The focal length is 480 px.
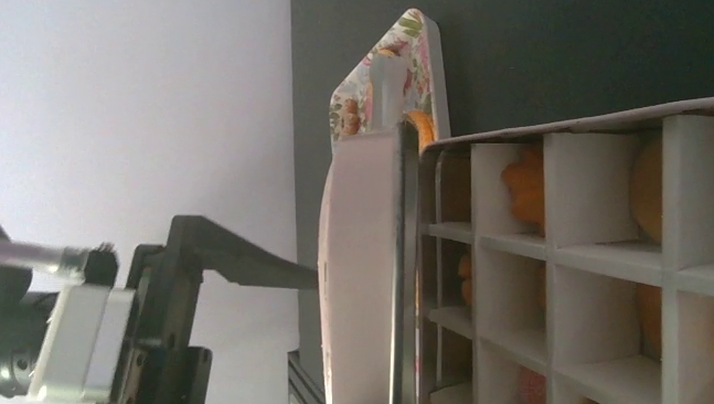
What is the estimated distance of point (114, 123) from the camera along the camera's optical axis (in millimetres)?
727

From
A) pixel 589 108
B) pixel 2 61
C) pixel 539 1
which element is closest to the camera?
pixel 589 108

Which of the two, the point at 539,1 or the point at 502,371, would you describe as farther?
the point at 539,1

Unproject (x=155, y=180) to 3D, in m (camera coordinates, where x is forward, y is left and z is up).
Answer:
(0.746, 0.317, 0.034)

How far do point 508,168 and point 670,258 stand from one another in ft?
0.291

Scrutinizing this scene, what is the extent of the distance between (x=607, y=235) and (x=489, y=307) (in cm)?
6.2

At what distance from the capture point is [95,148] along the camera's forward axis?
2.354 feet

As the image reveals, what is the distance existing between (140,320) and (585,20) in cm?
24.9

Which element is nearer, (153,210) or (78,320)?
(78,320)

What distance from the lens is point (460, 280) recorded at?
0.832 feet

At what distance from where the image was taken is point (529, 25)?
0.249 meters

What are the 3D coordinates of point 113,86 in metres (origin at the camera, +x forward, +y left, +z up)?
(0.727, 0.377, 0.178)

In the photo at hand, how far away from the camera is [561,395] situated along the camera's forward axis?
0.175 metres

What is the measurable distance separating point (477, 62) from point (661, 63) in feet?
0.404

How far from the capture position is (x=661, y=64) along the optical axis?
0.183 meters

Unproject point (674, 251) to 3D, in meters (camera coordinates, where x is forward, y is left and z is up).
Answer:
(0.130, -0.086, -0.013)

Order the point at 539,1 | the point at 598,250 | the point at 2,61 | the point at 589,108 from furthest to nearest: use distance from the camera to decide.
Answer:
the point at 2,61
the point at 539,1
the point at 589,108
the point at 598,250

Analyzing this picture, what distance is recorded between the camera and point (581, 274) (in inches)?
6.98

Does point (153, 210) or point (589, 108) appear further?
point (153, 210)

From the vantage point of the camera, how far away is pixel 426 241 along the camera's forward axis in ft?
0.836

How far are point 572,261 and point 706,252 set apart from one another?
1.56 inches

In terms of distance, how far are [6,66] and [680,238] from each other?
0.837 m

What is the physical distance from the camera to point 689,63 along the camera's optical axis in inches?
6.81
